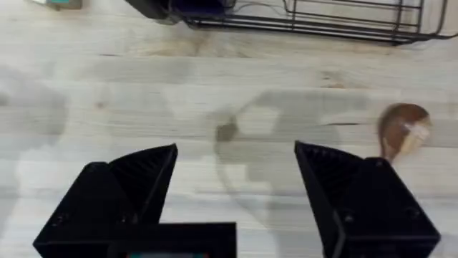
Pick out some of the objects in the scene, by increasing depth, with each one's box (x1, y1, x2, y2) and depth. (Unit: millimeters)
- brown wooden spoon: [378, 103, 432, 163]; 400 mm
- black wire rack: [168, 0, 458, 45]; 418 mm

